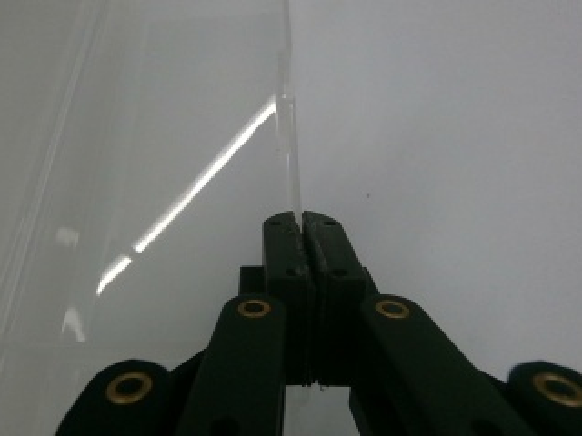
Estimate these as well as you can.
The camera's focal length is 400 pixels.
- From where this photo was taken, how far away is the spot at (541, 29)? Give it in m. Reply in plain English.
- It's about 0.179 metres away.
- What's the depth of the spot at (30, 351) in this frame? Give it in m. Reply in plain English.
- The camera is 0.137 metres from the spot at (30, 351).
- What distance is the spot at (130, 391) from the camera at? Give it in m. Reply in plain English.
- Its depth is about 0.056 metres.
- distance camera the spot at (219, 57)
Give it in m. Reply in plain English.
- 0.194 metres from the camera.
